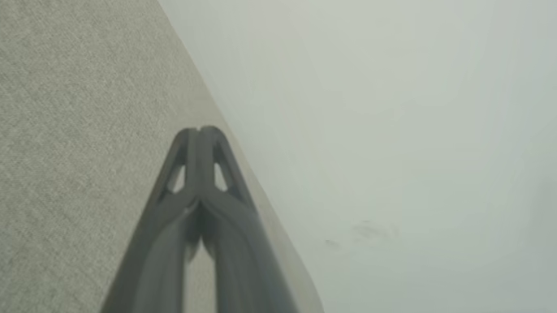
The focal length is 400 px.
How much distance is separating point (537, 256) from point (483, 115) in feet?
1.529

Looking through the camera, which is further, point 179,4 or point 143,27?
point 179,4

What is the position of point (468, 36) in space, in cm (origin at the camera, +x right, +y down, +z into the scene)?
(30.0, -19.4, 66.3)

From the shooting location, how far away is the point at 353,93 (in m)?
0.722

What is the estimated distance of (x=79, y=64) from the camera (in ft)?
0.753

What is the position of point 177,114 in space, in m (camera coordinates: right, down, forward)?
(-0.088, -0.037, 0.340)

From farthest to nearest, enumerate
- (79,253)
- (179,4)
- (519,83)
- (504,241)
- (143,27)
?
(504,241) → (519,83) → (179,4) → (143,27) → (79,253)

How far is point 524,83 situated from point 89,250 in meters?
0.759

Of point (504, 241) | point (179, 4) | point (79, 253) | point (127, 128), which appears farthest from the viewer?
point (504, 241)

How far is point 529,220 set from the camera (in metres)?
0.971

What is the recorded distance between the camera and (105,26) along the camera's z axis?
0.269m

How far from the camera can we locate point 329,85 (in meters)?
0.707

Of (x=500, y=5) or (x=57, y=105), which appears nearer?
(x=57, y=105)

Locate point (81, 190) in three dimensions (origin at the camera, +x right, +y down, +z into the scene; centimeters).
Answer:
(-10.7, 1.9, 20.8)

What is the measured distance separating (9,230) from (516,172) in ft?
3.024

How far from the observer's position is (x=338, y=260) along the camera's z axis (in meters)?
1.040

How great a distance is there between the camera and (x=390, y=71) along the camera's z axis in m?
0.697

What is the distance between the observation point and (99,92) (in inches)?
9.48

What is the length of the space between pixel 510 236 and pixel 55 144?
41.26 inches

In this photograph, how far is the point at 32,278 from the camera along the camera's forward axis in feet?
0.557

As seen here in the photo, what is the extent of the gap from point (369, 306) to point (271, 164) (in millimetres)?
587

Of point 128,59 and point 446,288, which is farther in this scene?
point 446,288

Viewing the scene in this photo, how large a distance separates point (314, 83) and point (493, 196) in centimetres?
48.7
